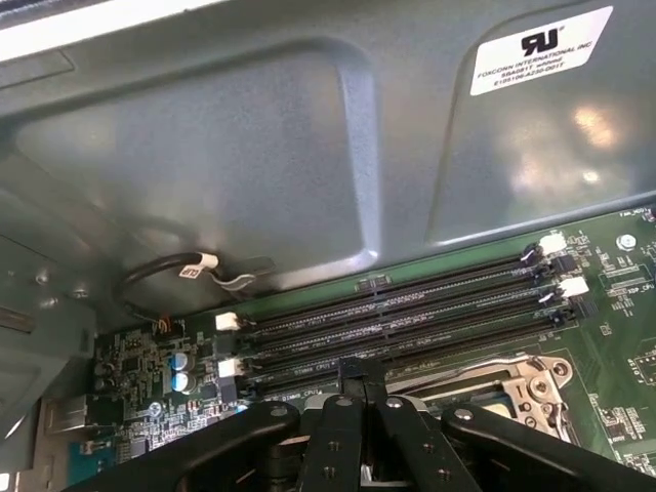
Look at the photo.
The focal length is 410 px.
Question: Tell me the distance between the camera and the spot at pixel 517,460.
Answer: 0.089 meters

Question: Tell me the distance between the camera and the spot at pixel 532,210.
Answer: 0.175 meters

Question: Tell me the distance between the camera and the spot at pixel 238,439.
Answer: 0.093 meters

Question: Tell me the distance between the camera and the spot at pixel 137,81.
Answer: 0.081 meters

